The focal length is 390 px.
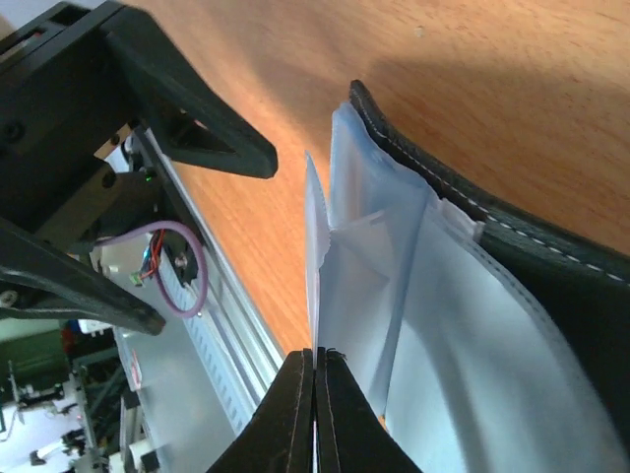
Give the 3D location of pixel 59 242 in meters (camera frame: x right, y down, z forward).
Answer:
(-0.107, 0.004, 0.163)

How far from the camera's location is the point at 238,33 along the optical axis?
24.3 cm

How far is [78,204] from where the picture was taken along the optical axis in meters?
0.165

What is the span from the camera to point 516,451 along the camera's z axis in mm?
118

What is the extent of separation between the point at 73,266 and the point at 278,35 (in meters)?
0.161

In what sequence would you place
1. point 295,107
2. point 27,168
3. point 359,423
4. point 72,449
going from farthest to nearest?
point 72,449 > point 295,107 > point 27,168 > point 359,423

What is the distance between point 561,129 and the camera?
10.8 cm

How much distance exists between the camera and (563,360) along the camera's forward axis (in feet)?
0.339

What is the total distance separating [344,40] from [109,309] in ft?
0.469

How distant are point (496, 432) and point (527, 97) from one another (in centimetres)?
10.4

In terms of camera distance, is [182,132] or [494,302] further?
[182,132]

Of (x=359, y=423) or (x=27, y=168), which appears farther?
(x=27, y=168)

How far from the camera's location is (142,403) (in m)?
0.677

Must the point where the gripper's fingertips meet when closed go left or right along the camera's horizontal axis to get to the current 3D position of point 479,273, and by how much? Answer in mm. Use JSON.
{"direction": "right", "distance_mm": 50}

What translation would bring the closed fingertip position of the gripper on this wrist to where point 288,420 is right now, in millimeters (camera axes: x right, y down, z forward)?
(-4, -4, -33)

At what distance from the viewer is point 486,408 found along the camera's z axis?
0.123 m

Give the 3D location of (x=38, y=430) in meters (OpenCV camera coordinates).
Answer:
(-2.145, 1.540, 3.006)

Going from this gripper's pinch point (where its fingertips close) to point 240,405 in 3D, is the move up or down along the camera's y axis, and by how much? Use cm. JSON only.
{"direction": "down", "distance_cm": 10.7}

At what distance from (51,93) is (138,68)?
0.031m

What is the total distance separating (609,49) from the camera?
0.097 meters

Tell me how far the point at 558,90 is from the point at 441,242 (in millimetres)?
54

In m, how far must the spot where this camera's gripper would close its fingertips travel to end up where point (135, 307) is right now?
0.057

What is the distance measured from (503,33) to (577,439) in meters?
0.118

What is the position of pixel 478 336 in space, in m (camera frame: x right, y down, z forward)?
(0.052, 0.032, 0.121)

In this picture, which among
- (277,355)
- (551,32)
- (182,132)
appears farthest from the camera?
(277,355)

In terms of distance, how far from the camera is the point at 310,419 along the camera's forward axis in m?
0.064

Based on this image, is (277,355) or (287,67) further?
(277,355)
